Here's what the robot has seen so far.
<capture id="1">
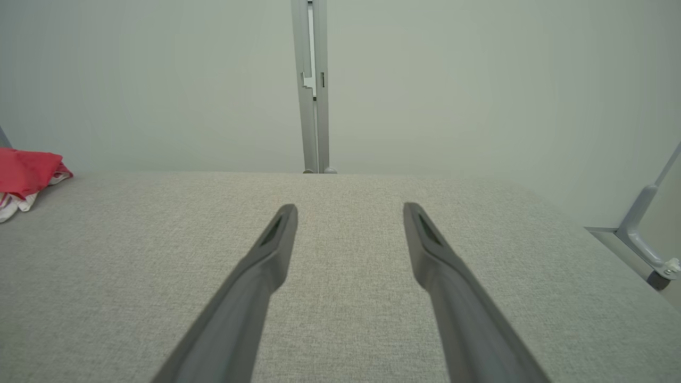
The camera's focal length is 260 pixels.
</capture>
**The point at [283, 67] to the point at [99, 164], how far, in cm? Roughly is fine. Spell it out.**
Sixty-eight centimetres.

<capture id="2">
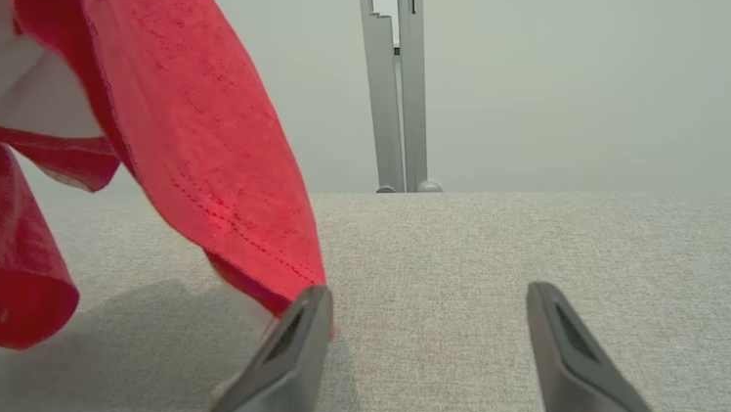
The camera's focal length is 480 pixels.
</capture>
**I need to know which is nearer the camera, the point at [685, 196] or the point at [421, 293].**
The point at [421, 293].

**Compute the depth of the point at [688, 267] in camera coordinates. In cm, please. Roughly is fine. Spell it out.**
Twenty-eight centimetres.

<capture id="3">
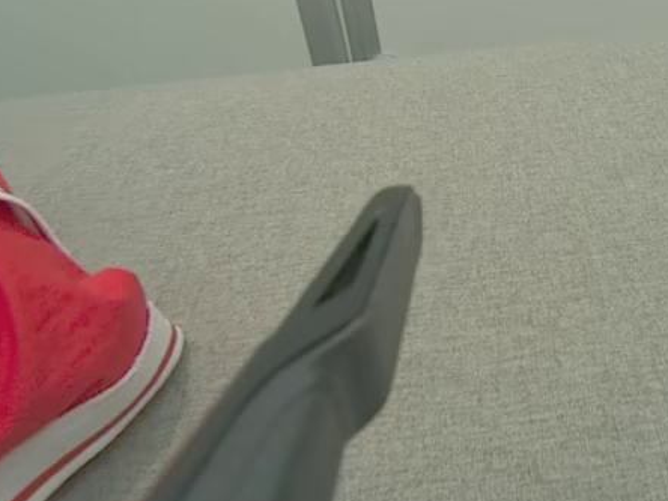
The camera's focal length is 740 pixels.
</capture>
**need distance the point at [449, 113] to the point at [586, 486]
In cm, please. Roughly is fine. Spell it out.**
Twenty-three centimetres.

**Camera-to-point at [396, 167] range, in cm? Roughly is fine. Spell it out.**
Thirty-six centimetres.

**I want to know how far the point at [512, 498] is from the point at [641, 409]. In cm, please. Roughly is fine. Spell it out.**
Five centimetres.

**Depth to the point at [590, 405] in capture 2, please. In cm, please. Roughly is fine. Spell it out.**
Seven centimetres.

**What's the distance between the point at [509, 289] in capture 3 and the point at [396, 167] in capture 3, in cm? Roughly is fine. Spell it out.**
Ten centimetres.

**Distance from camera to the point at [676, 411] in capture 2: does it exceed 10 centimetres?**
Yes.

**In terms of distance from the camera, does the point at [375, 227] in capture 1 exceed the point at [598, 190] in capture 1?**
No.

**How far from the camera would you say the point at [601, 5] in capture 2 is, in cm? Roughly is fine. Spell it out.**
Fifty-eight centimetres.

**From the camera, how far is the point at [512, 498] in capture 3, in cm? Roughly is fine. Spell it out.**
Twenty-two centimetres.

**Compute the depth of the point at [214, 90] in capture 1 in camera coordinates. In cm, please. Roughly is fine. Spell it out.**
Sixty-nine centimetres.

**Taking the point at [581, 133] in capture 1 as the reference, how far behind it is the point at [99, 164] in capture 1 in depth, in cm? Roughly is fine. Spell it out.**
Fourteen centimetres.

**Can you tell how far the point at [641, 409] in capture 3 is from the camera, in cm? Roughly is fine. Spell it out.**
Twenty-three centimetres.

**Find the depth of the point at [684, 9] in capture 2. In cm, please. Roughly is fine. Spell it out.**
Fifty-six centimetres.

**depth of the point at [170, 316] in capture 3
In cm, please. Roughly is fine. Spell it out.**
Thirty-one centimetres.

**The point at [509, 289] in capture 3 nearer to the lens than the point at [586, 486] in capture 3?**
No.

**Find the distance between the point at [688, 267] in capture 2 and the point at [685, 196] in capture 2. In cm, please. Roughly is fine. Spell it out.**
Thirteen centimetres.

